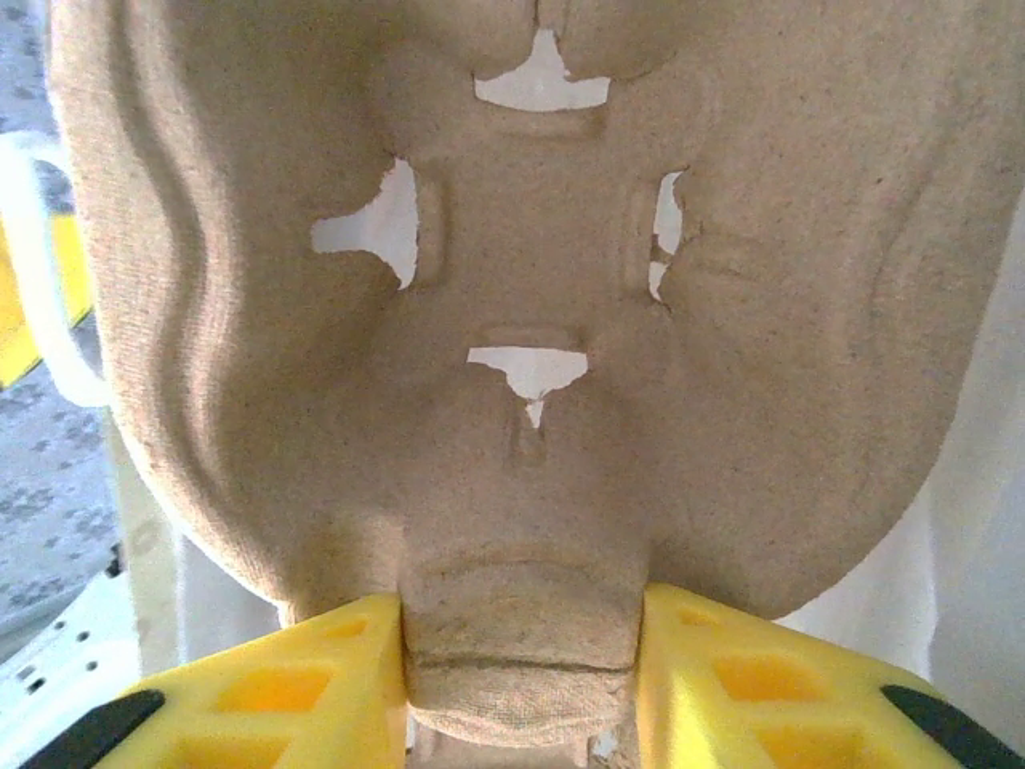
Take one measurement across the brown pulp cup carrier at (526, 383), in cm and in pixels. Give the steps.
True size ≈ 10.1 cm
Edges: (111, 383), (960, 383)
Size in pixels = 960 − 111 = 849 px
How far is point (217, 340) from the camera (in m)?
0.072
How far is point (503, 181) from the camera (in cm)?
9.3
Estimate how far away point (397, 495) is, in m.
0.089
